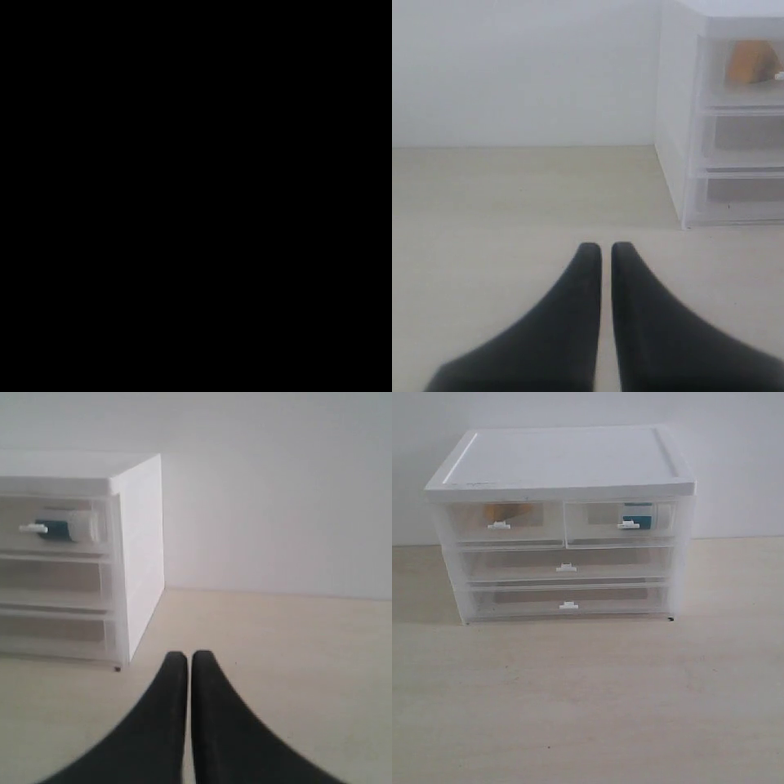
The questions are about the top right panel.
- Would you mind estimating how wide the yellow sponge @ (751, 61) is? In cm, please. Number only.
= 5.1
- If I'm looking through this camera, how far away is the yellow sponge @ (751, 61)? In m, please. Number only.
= 0.405
